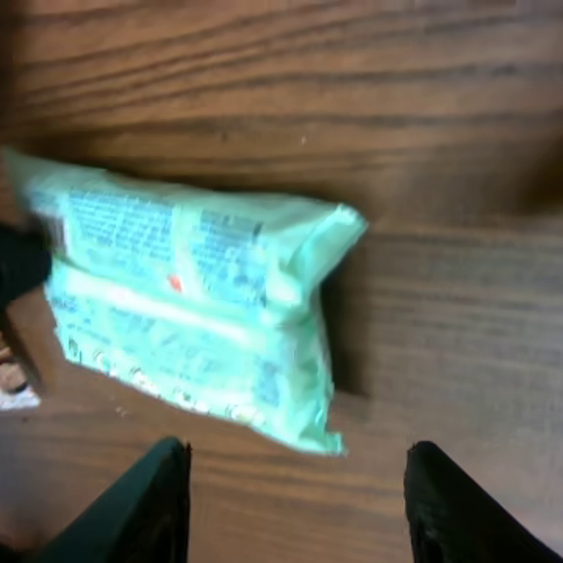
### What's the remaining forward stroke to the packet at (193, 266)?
4.8 centimetres

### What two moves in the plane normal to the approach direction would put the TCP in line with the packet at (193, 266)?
3.1 centimetres left; 2.0 centimetres up

